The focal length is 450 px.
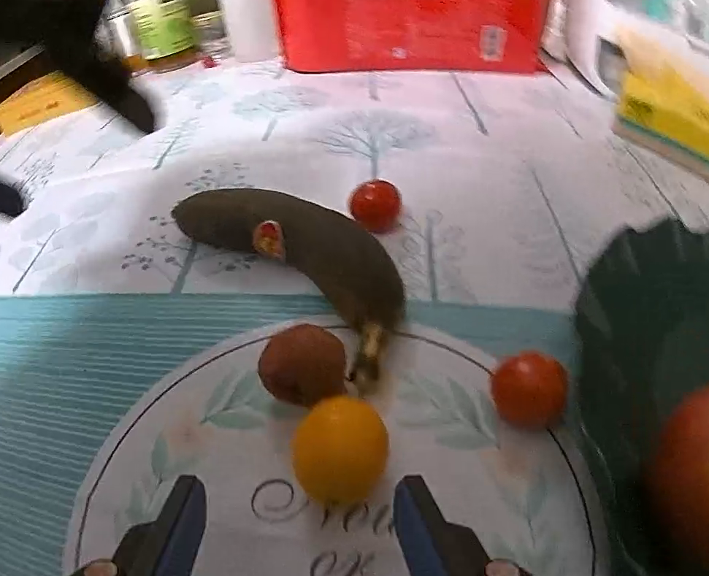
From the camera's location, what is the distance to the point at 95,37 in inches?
4.06

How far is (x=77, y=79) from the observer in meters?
0.110

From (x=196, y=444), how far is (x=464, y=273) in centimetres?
14.8

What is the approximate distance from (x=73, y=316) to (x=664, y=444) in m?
0.275

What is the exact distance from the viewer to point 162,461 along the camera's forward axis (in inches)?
5.96

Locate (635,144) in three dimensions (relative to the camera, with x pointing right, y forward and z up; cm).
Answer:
(26.1, 34.1, 14.4)

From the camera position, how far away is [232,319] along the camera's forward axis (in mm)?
202

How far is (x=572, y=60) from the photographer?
0.459 m

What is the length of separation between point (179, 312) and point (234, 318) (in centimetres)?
3.0

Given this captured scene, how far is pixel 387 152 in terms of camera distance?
1.002ft

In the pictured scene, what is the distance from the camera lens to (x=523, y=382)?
0.150 m

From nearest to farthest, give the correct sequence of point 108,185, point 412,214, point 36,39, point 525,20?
1. point 36,39
2. point 412,214
3. point 108,185
4. point 525,20

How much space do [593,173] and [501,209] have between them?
108 mm

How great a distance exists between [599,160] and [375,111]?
0.186 m

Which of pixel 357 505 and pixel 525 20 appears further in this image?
pixel 525 20

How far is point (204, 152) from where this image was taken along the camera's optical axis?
323 mm

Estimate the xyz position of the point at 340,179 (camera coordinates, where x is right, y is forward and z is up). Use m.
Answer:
(-0.008, 0.282, 0.070)

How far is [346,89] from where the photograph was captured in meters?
0.400

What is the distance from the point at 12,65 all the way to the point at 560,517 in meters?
1.896

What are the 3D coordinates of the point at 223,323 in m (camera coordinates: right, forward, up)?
(-0.061, 0.200, -0.016)

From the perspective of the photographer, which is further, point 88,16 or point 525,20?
point 525,20

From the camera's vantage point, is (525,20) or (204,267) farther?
(525,20)

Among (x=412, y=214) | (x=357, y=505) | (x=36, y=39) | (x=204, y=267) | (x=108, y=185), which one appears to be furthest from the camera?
(x=108, y=185)
